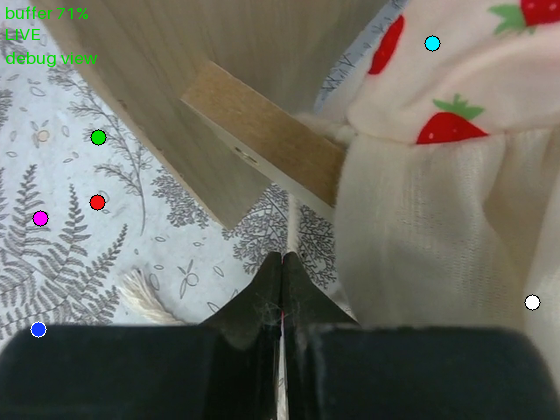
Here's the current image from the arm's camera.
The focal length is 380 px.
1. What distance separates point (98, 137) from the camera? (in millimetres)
About 231 millimetres.
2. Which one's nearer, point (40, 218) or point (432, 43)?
That's point (432, 43).
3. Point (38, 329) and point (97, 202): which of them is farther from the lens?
That would be point (97, 202).
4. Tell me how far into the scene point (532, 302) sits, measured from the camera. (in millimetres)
It's about 60 millimetres away.
